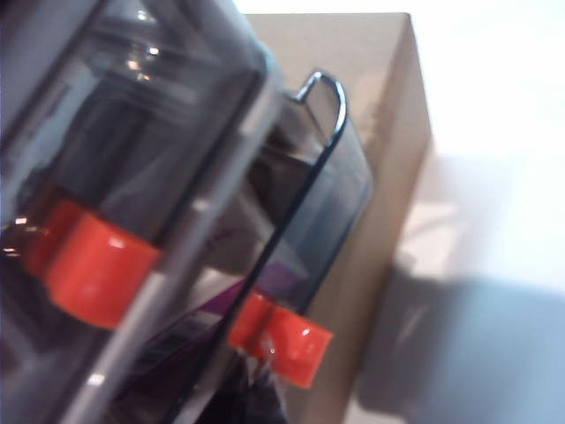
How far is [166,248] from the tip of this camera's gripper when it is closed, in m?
0.036

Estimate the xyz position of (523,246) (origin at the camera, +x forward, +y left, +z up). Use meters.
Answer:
(0.196, -0.114, -0.016)

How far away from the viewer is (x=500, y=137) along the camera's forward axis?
220mm

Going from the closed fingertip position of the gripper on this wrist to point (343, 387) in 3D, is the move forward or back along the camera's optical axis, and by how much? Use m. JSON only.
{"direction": "forward", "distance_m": 0.095}

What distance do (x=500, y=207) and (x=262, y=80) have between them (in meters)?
0.161

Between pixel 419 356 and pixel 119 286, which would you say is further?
pixel 419 356

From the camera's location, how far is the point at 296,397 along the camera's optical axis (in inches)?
5.58

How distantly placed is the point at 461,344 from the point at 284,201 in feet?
0.404

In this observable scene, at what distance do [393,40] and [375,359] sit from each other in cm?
15.0

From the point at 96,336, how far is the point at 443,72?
240mm

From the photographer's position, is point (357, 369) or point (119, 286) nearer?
point (119, 286)

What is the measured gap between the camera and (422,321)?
0.202 meters

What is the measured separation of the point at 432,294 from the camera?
0.671 ft

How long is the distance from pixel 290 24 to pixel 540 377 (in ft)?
0.631

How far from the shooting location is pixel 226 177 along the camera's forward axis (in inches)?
3.57

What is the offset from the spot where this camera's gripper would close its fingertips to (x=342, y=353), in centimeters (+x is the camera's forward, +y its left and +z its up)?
(8.3, -3.3, -2.4)

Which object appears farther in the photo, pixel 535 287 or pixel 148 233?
pixel 535 287

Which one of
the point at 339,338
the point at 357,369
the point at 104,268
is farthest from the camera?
the point at 357,369

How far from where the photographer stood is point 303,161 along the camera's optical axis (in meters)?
0.132

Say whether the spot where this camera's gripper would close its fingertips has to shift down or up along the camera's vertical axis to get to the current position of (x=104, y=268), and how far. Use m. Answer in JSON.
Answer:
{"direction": "up", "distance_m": 0.028}

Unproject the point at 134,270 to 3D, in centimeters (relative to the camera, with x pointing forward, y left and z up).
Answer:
(7.7, 3.0, -1.1)

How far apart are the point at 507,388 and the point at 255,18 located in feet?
0.678

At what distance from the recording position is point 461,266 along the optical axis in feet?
0.669

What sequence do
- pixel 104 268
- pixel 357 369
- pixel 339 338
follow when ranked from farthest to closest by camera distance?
pixel 357 369
pixel 339 338
pixel 104 268

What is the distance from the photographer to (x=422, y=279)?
0.209m

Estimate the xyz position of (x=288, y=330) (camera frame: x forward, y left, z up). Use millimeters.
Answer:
(104, 0, -31)

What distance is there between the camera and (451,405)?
0.184 meters
